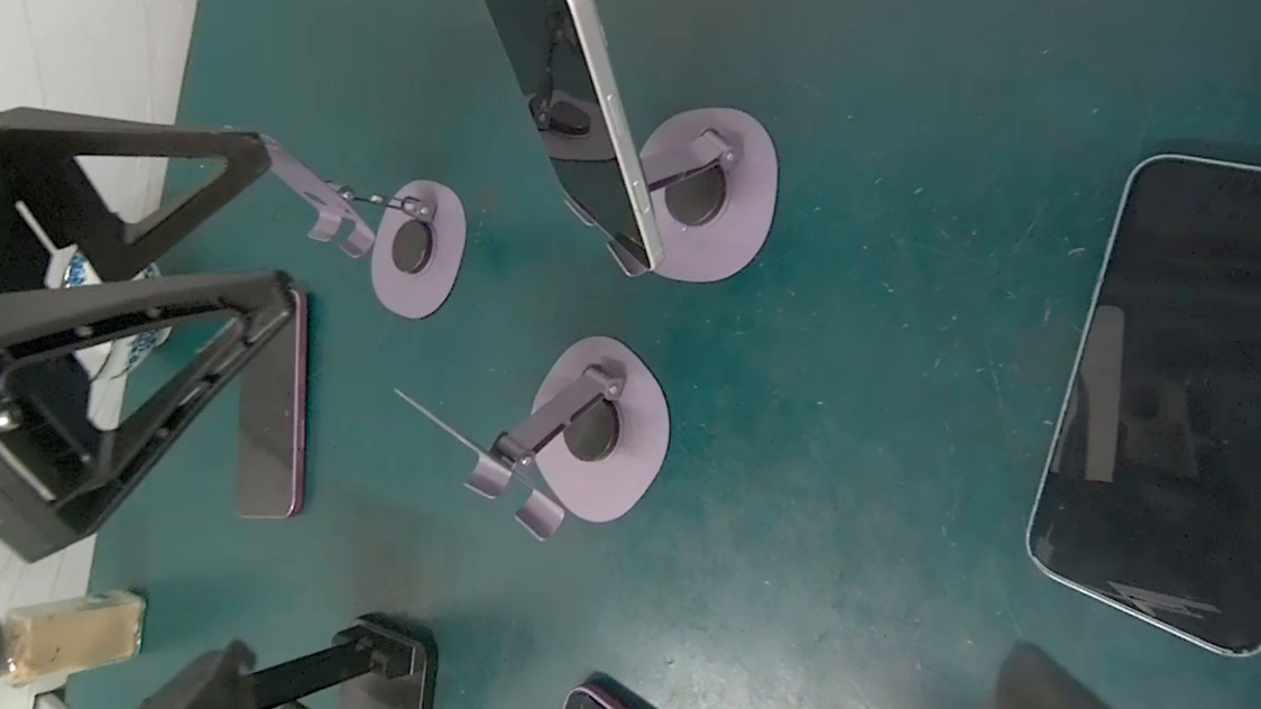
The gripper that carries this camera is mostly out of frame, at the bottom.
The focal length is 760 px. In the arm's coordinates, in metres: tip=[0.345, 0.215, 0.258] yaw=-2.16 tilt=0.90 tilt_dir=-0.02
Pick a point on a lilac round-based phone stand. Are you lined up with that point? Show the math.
Lilac round-based phone stand: at (600, 488)
Where the gripper would land if it went straight down: (967, 554)
Offset right in the image ~ -0.169 m
Offset up in the image ~ 0.021 m
Image right, in the arm's axes = (cos(yaw), sin(yaw)) = (cos(-2.16), sin(-2.16)) = (-0.556, -0.831)
Image up, in the arm's axes = (-sin(yaw), cos(yaw)) = (0.831, -0.556)
Move = offset right * image right + offset up * image up = -0.169 * (-0.556, -0.831) + 0.021 * (0.831, -0.556) = (0.111, 0.129) m
Goal = tip + move = (0.345, 0.215) + (0.111, 0.129) = (0.456, 0.344) m
Length of the move = sqrt(0.111**2 + 0.129**2) = 0.170 m
Lined up (within 0.02 m)? 0.170 >= 0.02, so no
